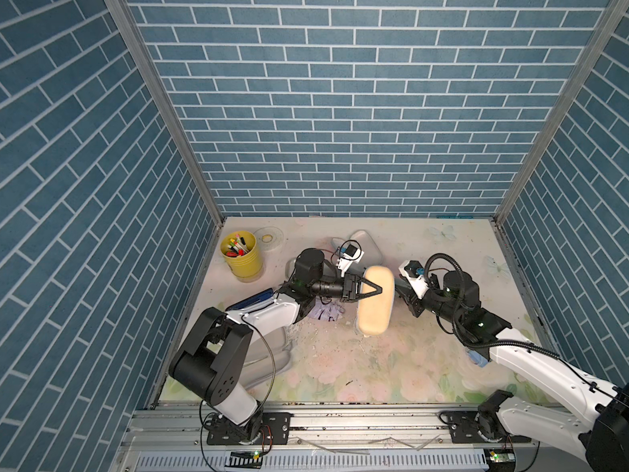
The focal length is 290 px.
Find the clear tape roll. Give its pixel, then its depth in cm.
(268, 239), 116.8 cm
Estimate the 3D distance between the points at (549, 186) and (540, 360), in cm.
70.5
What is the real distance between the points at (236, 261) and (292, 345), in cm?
31.0
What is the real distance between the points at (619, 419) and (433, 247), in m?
0.793
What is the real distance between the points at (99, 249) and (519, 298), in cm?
121.3
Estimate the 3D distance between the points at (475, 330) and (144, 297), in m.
0.847
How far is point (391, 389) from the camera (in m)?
0.820
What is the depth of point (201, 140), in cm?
99.6
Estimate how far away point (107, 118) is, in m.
0.691
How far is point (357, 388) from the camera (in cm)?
81.9
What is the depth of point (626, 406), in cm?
41.9
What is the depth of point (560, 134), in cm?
92.6
